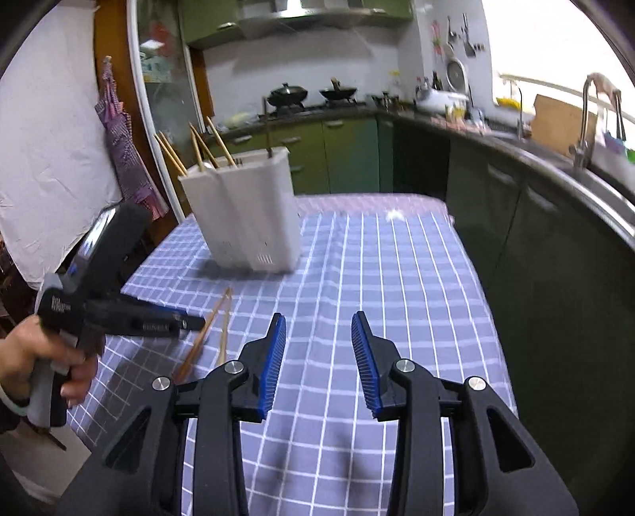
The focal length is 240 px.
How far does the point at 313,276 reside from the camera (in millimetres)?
330

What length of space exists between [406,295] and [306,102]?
2.136 m

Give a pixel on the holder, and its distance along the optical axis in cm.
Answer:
(246, 214), 28.9 cm

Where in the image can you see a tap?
[585, 120]

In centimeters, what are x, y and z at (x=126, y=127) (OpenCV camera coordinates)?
(-96.4, -68.5, 82.0)

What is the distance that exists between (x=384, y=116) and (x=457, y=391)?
168.6 centimetres

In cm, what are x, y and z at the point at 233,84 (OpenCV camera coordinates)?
(-71.8, -156.0, 164.1)

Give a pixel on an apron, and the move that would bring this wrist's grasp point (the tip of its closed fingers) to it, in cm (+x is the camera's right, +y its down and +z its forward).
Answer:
(123, 159), offset (-98.6, -56.4, 75.4)

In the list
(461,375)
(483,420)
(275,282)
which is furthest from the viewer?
(275,282)

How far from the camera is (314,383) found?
0.700 feet

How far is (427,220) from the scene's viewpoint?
0.405 metres

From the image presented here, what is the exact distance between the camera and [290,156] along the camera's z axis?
1.637 m

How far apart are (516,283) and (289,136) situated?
158.2cm

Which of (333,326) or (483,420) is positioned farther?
(333,326)

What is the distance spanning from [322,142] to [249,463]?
1.775 m

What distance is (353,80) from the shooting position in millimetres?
1738

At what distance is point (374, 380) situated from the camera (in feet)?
0.245

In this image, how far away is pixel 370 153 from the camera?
167.3 cm

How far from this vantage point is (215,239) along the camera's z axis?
33.2cm

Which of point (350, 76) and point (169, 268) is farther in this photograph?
point (350, 76)
